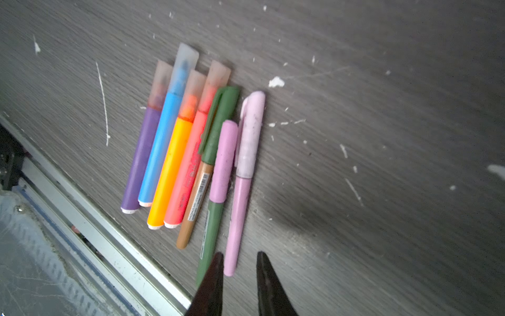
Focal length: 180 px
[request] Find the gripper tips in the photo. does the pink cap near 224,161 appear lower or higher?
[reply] Higher
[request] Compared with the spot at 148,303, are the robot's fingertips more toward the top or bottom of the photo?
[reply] Top
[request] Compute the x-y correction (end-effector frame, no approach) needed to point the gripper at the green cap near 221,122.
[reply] Left 1.8 centimeters, up 5.2 centimeters
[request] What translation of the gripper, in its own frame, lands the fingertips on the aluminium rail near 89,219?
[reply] Left 17.9 centimeters, down 6.0 centimeters, forward 8.9 centimeters
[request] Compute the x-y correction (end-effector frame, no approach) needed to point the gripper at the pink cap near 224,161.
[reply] Left 1.6 centimeters, up 3.0 centimeters
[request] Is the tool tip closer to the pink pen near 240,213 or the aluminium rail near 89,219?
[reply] The pink pen
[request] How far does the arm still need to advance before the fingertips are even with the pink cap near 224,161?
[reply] 5.0 centimeters
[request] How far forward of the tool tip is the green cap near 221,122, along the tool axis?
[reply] 6.6 centimeters
